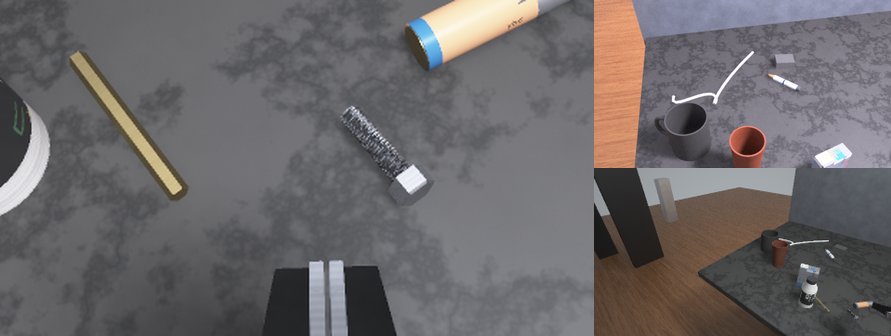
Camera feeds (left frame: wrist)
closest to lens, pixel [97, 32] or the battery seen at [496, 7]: The battery seen at [496, 7].
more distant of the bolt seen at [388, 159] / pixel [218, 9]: Pixel [218, 9].
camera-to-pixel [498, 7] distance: 0.260 meters.
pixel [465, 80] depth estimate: 0.270 meters.
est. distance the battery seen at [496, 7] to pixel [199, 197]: 0.122 meters.
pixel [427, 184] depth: 0.246 meters.
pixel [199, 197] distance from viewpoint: 0.267 meters.
